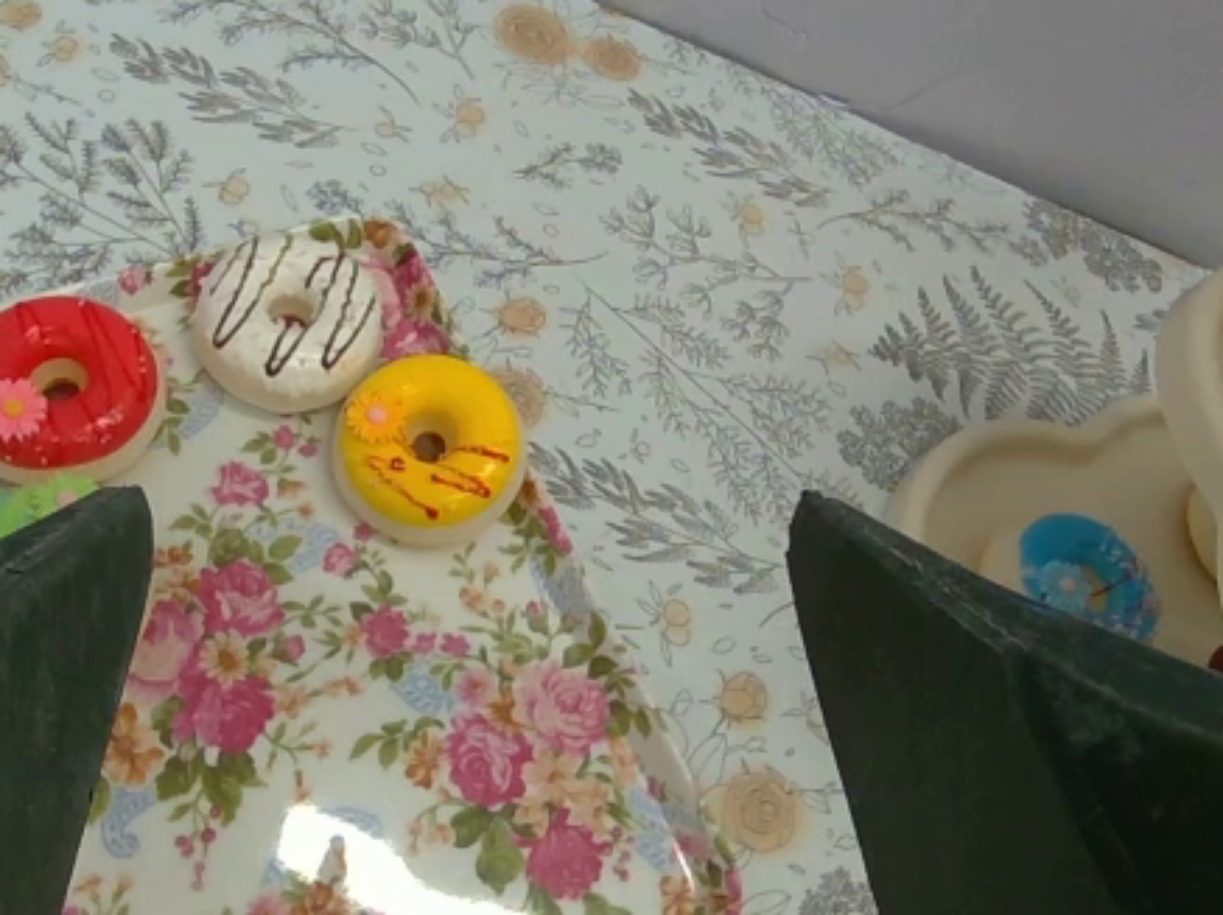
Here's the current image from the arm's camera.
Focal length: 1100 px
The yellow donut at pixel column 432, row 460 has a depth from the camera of 398 millimetres.
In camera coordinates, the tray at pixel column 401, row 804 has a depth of 354 millimetres.
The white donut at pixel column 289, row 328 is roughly 66 millimetres across.
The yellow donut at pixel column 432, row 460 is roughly 66 millimetres across.
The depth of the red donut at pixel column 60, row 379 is 369 millimetres.
